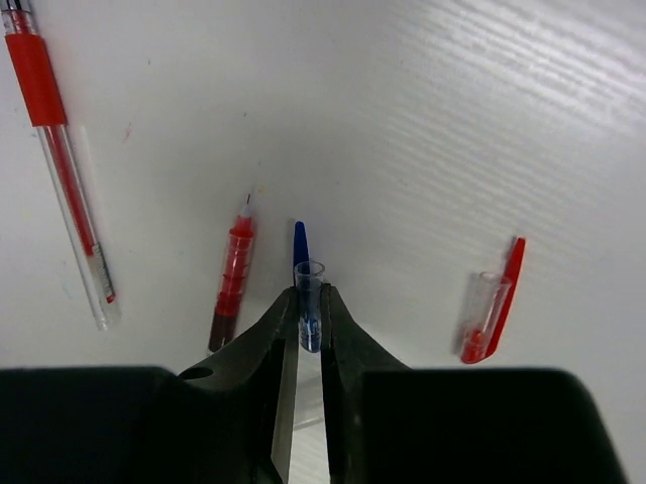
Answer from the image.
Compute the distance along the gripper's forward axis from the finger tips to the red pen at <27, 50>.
That'd be 5.4 centimeters.
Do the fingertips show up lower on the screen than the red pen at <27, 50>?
Yes.
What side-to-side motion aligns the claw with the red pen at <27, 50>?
Should be 9.4 centimeters to the left.
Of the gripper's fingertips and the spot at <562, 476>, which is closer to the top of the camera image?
The gripper's fingertips are closer to the top edge than the spot at <562, 476>.
